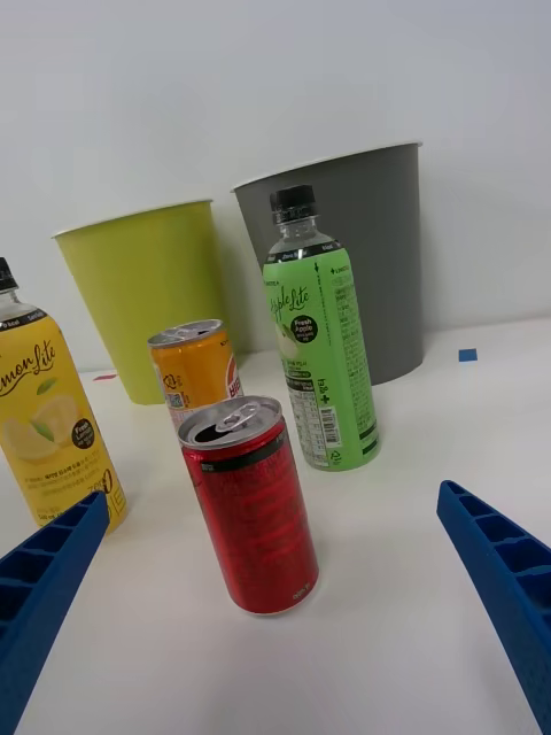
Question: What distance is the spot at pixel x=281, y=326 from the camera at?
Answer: 31.8 centimetres

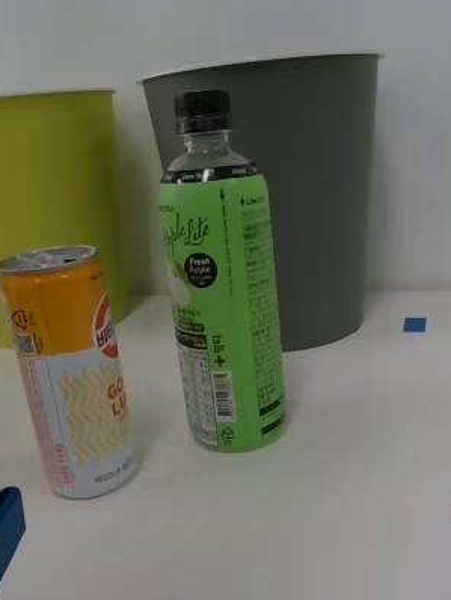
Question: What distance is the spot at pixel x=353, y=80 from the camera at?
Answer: 44.7 centimetres

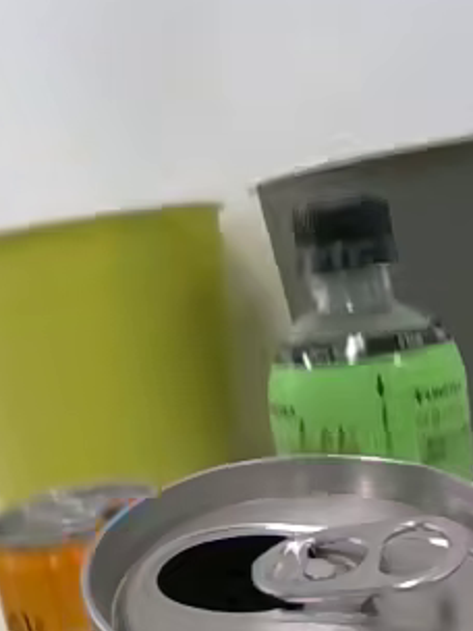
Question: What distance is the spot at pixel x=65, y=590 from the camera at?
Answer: 21.6 centimetres

